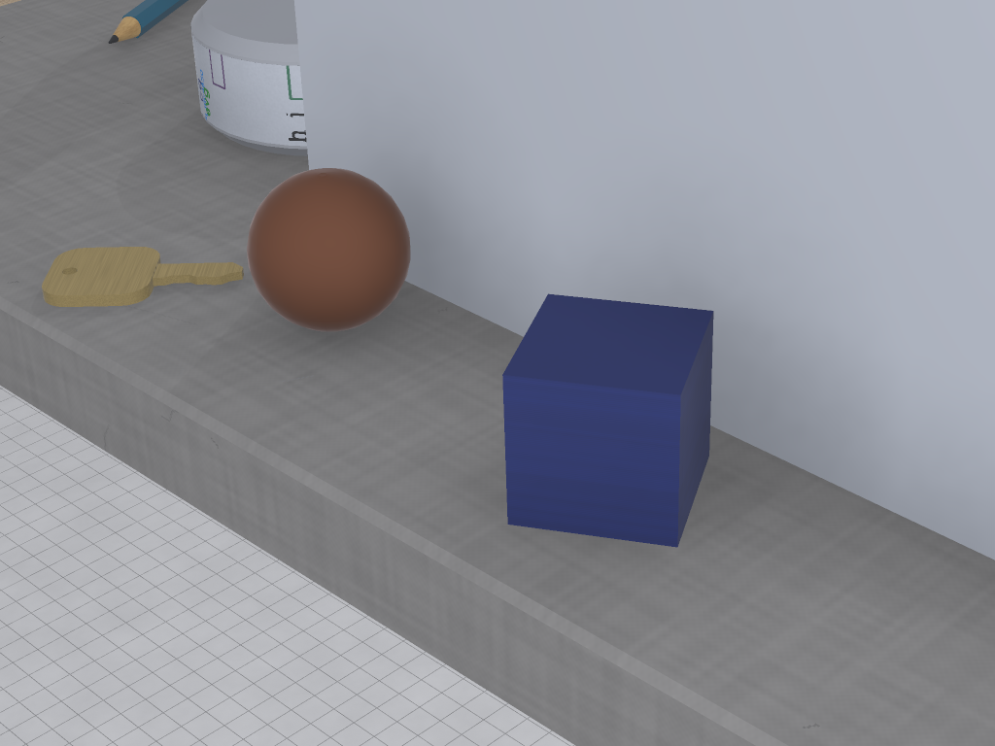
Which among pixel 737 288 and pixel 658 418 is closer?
pixel 658 418

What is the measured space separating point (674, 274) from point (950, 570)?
8.8cm

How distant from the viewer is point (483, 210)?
44.6 cm

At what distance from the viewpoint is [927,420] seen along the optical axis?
366mm

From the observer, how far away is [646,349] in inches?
14.64

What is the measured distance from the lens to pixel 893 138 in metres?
0.347

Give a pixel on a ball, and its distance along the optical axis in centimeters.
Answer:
(328, 250), 43.3 centimeters

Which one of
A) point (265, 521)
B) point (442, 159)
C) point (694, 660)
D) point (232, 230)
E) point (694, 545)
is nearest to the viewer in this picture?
point (694, 660)

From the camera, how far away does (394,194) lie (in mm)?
470

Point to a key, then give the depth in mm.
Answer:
[122, 276], 481 mm

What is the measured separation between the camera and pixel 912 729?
32.3 cm

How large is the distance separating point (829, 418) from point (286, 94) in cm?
22.3

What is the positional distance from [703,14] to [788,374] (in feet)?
0.253

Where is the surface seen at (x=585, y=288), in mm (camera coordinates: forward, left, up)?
(428, -20, 20)

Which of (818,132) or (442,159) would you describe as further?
(442,159)

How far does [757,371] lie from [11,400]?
6.561 ft

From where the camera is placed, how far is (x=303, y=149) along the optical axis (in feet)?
1.803

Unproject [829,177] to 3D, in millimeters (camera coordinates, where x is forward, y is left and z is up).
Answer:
(362, -65, 38)

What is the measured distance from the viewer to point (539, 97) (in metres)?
0.416
